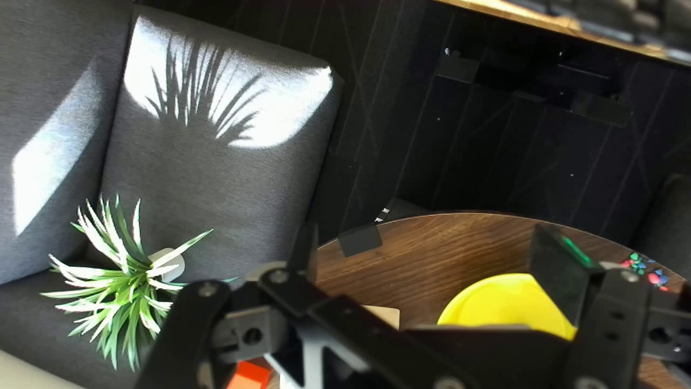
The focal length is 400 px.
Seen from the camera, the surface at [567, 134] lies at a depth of 4.4 feet.
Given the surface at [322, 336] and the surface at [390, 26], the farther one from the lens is the surface at [390, 26].
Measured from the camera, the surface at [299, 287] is 0.4 feet away.
